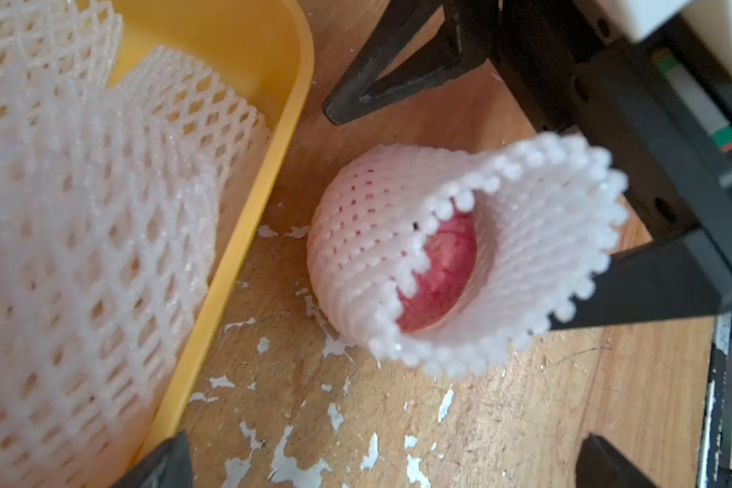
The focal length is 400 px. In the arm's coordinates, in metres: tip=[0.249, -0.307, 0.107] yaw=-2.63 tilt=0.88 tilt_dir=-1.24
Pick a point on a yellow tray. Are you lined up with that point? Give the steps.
Yellow tray: pixel (281, 26)
Going straight down, the gripper lands at: (340, 433)
Gap right in the image ≈ -0.038 m
Gap up in the image ≈ 0.151 m
Image right, in the arm's axes = (cos(yaw), sin(yaw)) = (cos(-2.63), sin(-2.63)) = (-0.872, -0.490)
Image up, in the arm's axes = (-sin(yaw), cos(yaw)) = (0.490, -0.872)
Move = gap right × image right + gap up × image up = -0.038 × (-0.872, -0.490) + 0.151 × (0.490, -0.872) = (0.107, -0.113) m
New position = tip + move = (0.249, -0.307) + (0.107, -0.113) = (0.356, -0.420) m
Length of the move = √(0.107² + (-0.113)²) = 0.156 m
Lined up (within 0.02 m)? 0.156 ≥ 0.02, so no
